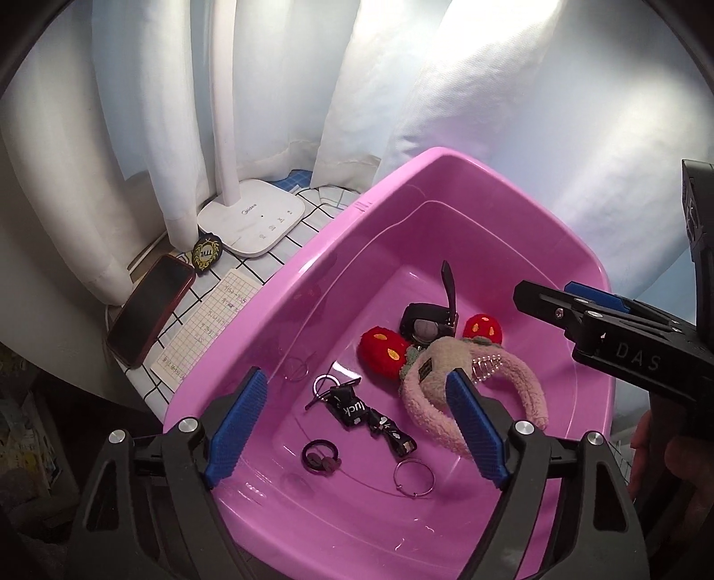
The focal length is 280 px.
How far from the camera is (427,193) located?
0.899 feet

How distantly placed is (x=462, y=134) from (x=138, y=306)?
44.2cm

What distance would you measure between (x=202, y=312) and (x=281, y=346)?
0.688 feet

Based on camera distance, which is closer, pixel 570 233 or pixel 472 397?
pixel 472 397

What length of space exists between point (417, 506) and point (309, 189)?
487 mm

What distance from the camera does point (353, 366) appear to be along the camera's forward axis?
1.004ft

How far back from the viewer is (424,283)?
15.17 inches

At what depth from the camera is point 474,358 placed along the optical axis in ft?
0.892

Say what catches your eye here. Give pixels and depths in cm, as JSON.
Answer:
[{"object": "pink tub", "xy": [446, 174], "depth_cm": 26.3}]

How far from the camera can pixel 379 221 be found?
19.9 cm

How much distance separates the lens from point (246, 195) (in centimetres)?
38.6

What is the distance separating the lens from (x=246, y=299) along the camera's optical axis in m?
0.325

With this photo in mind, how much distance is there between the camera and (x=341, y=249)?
0.163m

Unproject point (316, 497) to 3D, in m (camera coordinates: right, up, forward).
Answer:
(-0.042, -0.201, 0.222)

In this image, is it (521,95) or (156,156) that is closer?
(521,95)

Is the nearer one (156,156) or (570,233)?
(156,156)

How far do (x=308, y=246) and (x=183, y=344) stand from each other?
9.38 inches

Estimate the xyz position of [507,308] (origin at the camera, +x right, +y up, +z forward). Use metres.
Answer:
(0.208, -0.014, 0.341)
